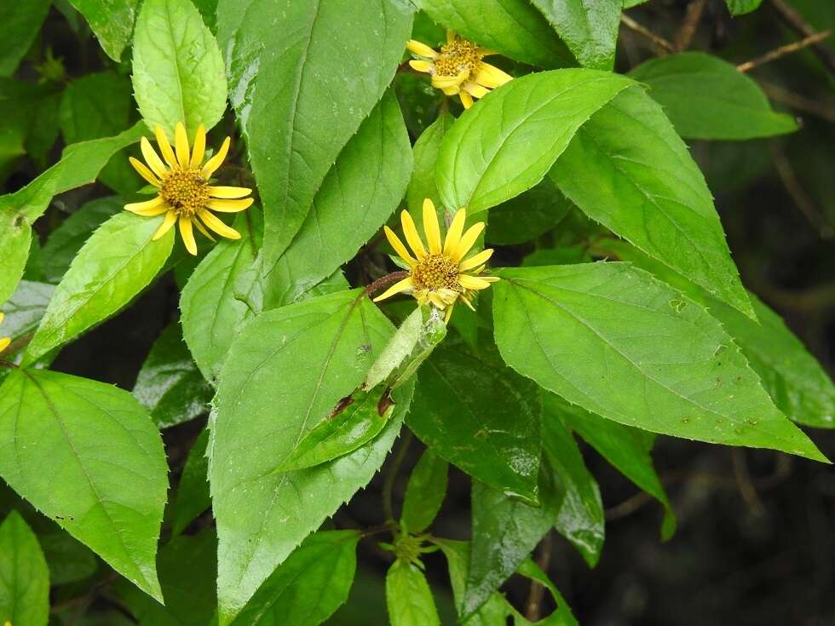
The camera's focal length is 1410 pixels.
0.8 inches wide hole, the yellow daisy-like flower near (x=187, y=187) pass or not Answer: No.
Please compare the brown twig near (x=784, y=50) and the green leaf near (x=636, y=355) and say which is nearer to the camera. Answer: The closer one is the green leaf.
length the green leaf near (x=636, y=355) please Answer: Around 3.7 inches long.
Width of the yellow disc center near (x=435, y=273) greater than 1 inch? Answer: No.
